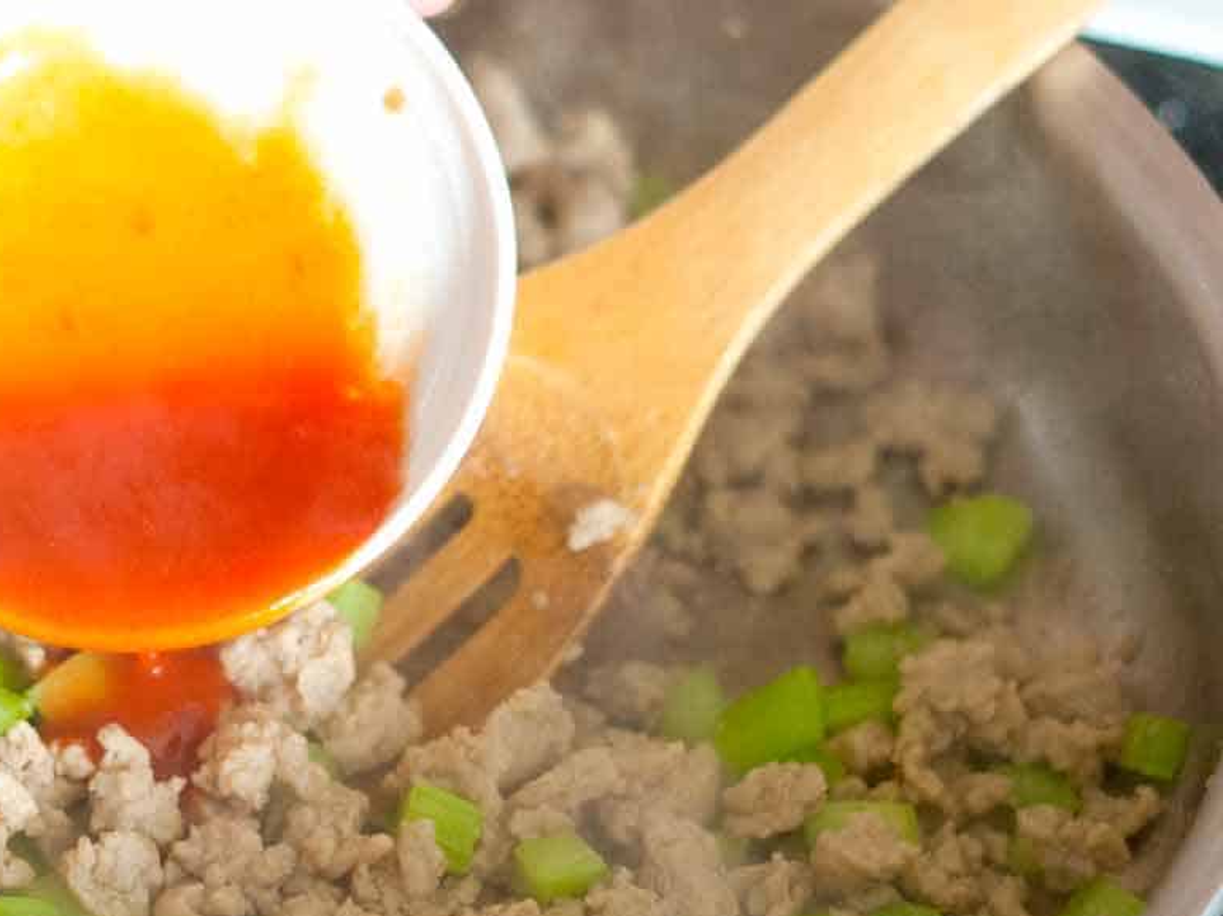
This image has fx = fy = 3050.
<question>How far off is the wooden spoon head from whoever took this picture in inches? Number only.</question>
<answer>14.7</answer>
